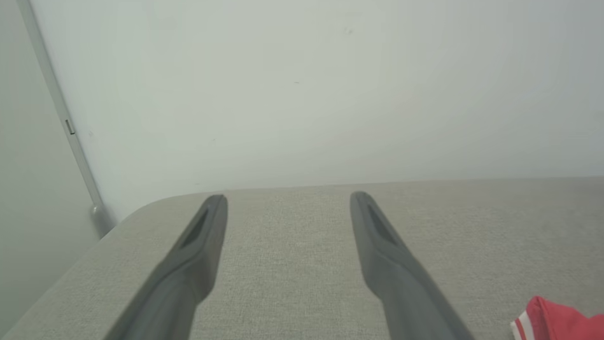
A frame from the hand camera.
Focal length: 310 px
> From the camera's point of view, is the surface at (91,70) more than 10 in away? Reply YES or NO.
YES
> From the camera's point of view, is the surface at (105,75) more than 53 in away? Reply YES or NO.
NO
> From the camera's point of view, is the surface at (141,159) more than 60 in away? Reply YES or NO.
NO
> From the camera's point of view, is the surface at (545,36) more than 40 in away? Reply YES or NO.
NO
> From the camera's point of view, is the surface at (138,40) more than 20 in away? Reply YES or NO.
YES
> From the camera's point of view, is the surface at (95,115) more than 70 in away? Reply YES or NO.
NO
